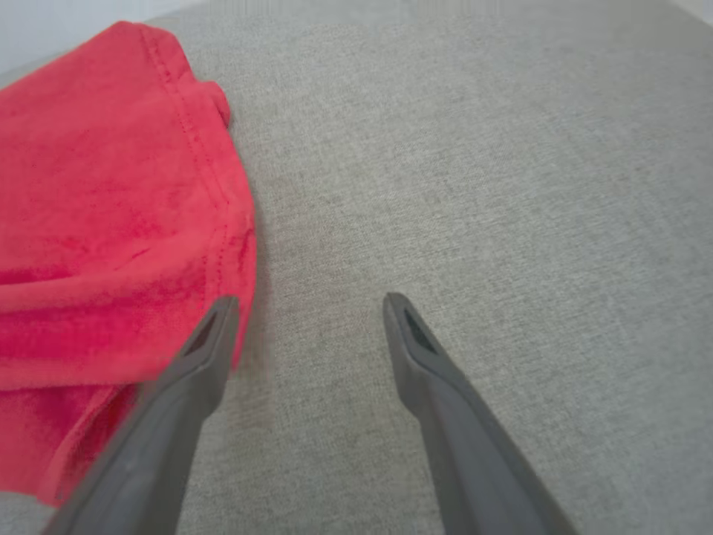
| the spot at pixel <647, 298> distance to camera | 5.5in |
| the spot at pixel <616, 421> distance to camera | 4.7in |
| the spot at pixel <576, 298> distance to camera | 5.5in |
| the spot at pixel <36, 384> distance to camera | 4.5in |
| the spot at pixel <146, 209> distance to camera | 6.2in |
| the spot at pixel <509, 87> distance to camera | 8.0in |
